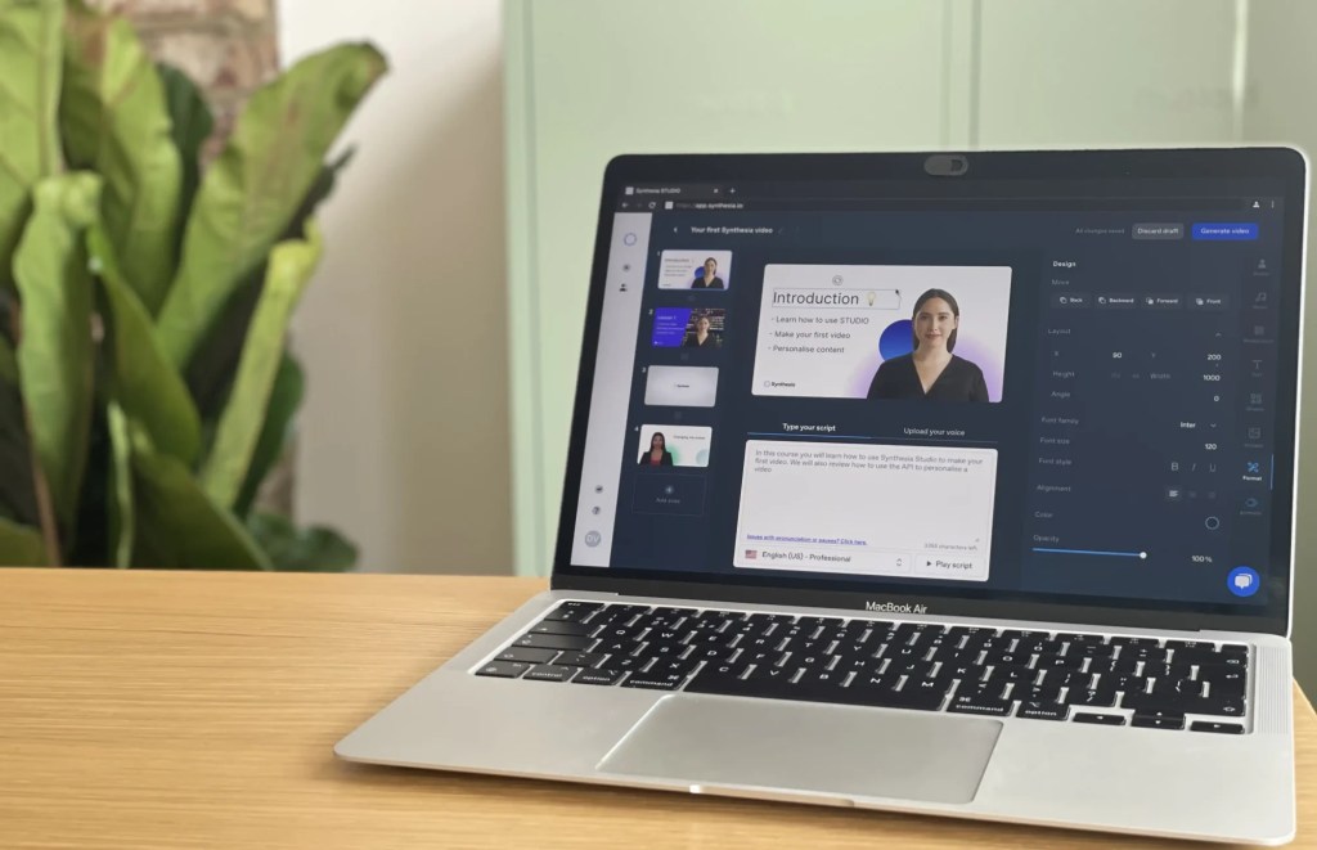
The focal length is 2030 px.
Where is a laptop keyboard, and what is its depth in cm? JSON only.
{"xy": [886, 665], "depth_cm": 70.9}
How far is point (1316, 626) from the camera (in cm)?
141.6
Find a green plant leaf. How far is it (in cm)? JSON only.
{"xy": [58, 331], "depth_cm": 145.5}
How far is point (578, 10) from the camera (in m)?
1.553
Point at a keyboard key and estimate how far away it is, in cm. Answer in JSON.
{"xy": [1185, 704], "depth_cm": 66.7}
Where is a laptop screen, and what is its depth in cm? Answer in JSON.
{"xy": [943, 387], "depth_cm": 78.4}
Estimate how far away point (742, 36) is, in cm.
155.0
